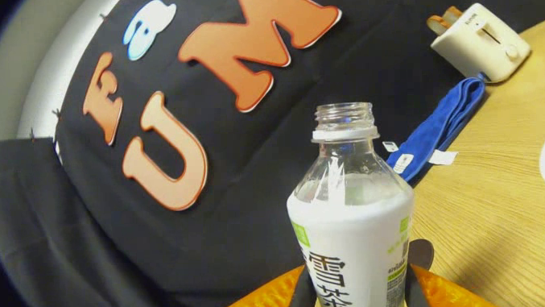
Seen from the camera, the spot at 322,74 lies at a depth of 59 cm.
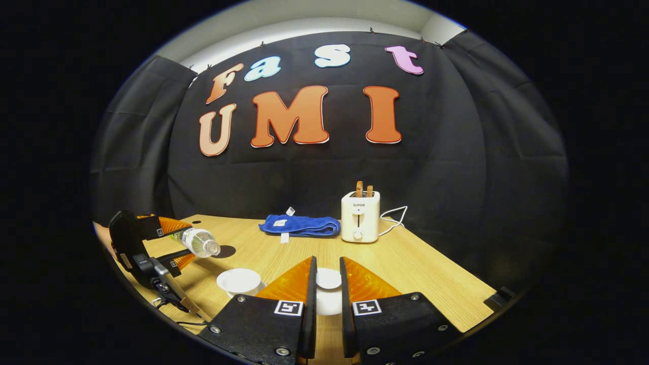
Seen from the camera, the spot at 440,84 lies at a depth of 46 cm.
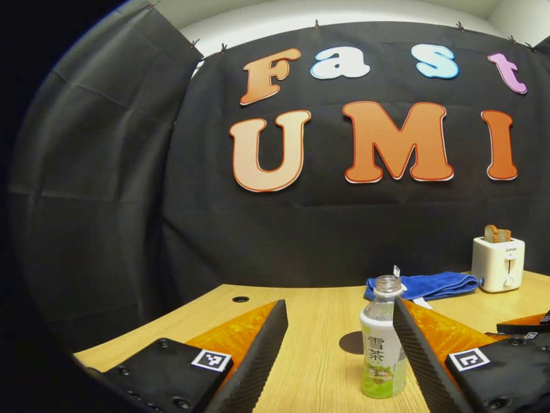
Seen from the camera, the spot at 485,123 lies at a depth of 48 cm.
